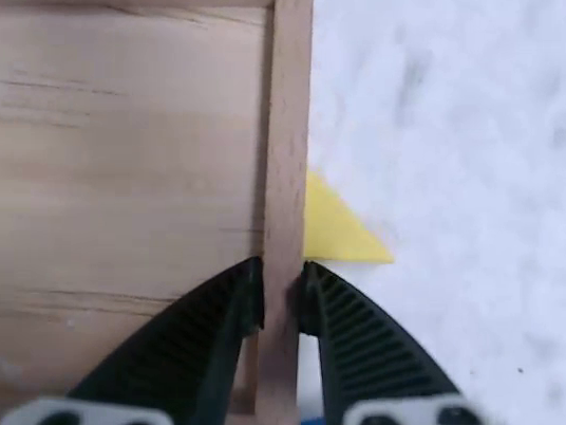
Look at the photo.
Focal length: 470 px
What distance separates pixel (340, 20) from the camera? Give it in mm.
150 millimeters
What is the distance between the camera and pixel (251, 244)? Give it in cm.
13.2 centimeters
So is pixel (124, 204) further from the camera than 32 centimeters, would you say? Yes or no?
No
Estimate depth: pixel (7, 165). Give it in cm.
13.5 centimeters
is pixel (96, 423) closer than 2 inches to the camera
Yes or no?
No
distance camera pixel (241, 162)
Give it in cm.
13.2 centimeters
